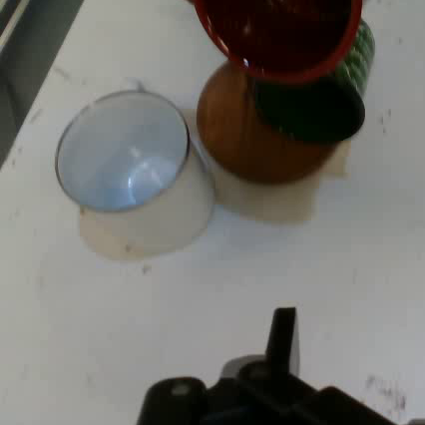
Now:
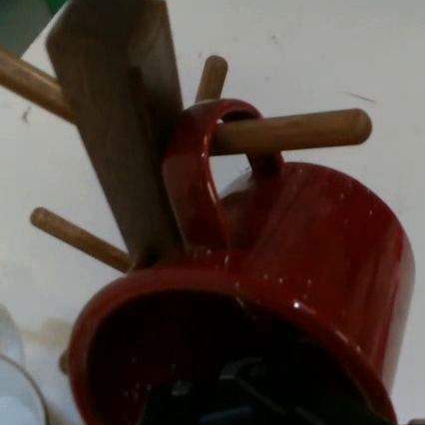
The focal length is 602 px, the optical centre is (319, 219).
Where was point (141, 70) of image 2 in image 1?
out of view
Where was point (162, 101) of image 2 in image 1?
out of view
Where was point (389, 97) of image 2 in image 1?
out of view
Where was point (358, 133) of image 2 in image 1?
out of view
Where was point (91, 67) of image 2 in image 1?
out of view
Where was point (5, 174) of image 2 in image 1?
[120, 25]
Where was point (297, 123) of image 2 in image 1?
out of view
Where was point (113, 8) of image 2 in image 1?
out of view
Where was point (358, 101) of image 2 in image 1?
out of view
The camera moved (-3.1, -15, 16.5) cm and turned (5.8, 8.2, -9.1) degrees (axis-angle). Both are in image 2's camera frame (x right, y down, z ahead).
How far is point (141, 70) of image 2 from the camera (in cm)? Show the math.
Same point in image 1: out of view, so can't triangulate
Depth ≈ 14.0 cm
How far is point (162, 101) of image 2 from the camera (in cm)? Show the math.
Same point in image 1: out of view, so can't triangulate
Depth ≈ 15.8 cm
